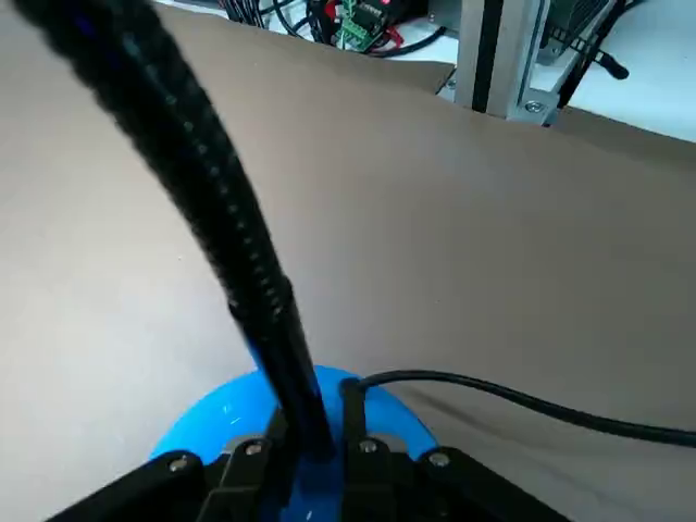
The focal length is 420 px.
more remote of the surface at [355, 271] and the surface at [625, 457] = the surface at [355, 271]
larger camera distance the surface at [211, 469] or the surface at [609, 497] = the surface at [609, 497]
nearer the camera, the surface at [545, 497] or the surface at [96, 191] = the surface at [545, 497]
